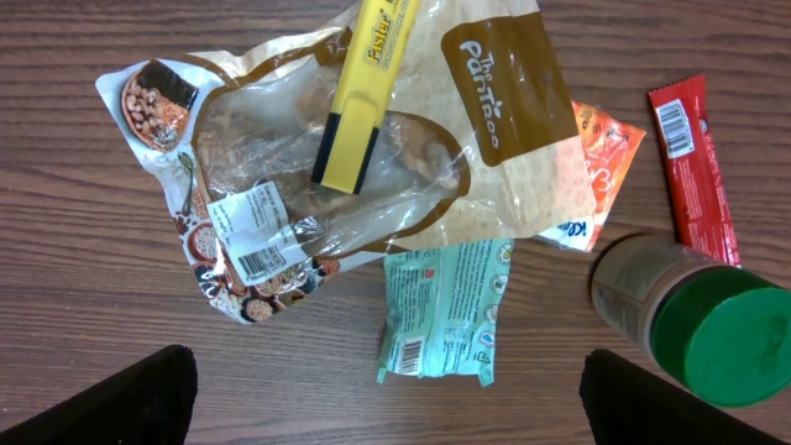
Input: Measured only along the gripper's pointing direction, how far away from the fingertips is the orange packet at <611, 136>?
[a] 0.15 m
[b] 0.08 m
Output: a
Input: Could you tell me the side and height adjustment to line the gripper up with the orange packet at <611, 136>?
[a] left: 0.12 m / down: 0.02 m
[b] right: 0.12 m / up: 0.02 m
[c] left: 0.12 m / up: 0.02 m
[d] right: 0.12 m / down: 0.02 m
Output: b
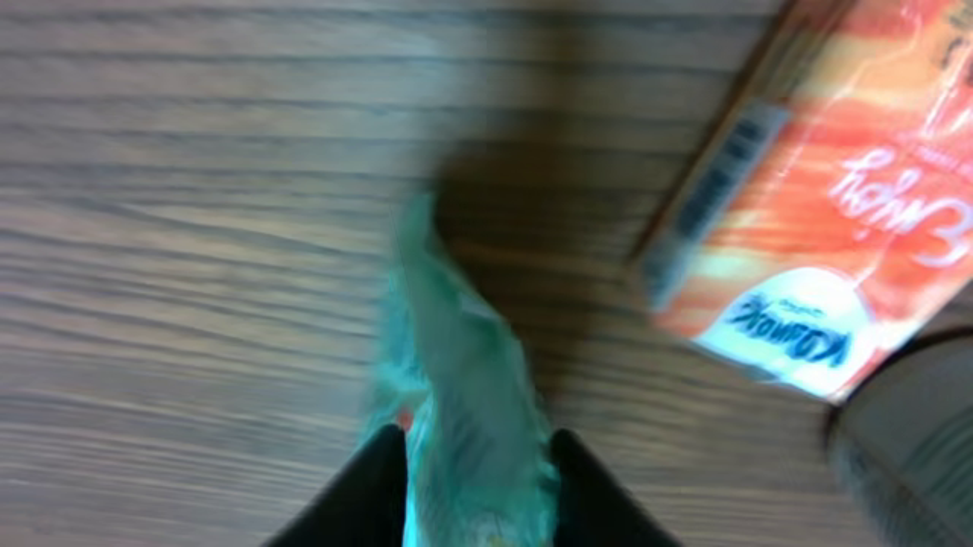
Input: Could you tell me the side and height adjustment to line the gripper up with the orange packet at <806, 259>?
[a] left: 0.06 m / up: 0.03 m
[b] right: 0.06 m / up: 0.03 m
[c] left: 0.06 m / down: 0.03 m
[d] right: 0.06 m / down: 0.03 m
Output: b
